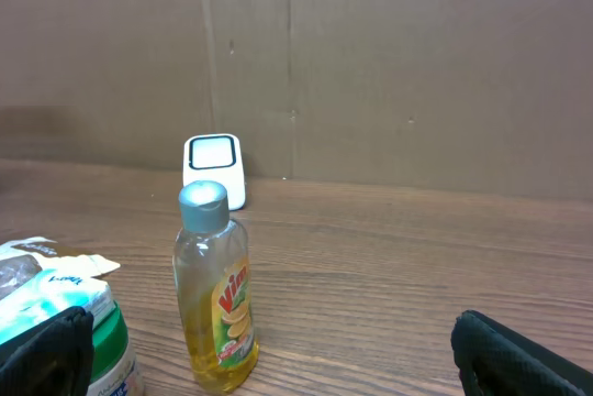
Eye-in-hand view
Estimate how much forward motion is left before the fingertips draw level with the bottle. No need to be exact. Say it as you would aloud.

one hundred twenty-two millimetres

what's the side-to-side gap from the fingers to the bottle
No need to be exact. Say it as you would aloud.

forty-eight millimetres left

